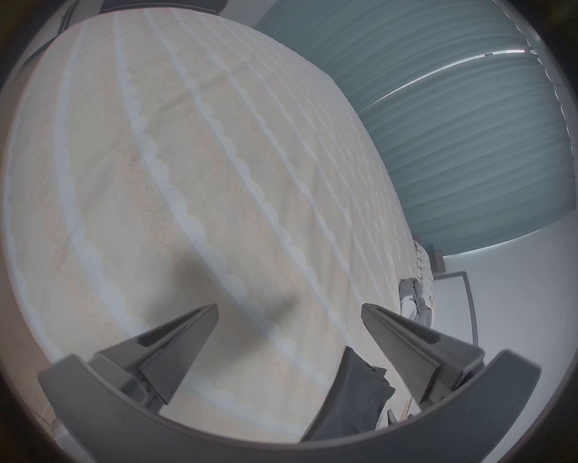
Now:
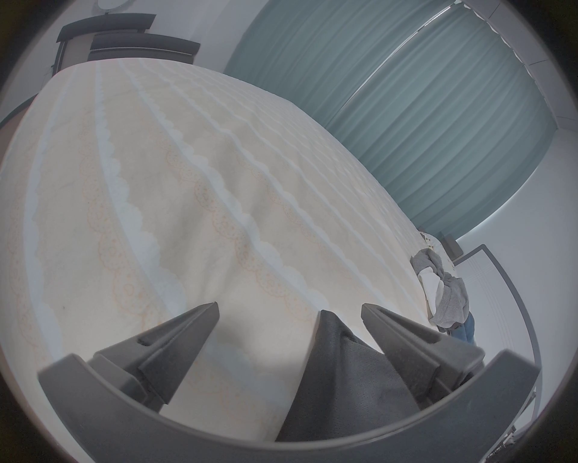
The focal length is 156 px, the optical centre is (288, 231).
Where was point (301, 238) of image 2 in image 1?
[347, 301]
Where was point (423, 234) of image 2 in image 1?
[416, 245]
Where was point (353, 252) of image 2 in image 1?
[368, 298]
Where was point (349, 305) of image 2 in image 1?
[359, 337]
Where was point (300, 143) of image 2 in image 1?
[349, 172]
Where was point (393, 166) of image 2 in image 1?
[411, 173]
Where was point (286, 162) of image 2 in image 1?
[343, 218]
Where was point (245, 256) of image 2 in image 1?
[325, 327]
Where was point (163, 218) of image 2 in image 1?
[291, 322]
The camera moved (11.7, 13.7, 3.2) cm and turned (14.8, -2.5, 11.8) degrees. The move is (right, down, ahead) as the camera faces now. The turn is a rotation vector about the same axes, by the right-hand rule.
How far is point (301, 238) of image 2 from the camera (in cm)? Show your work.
In image 1: (347, 301)
Lens distortion: too large to triangulate
Depth by eye ≈ 15.9 cm
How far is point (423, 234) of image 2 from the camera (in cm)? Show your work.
In image 1: (416, 245)
Lens distortion: too large to triangulate
Depth by eye ≈ 103.2 cm
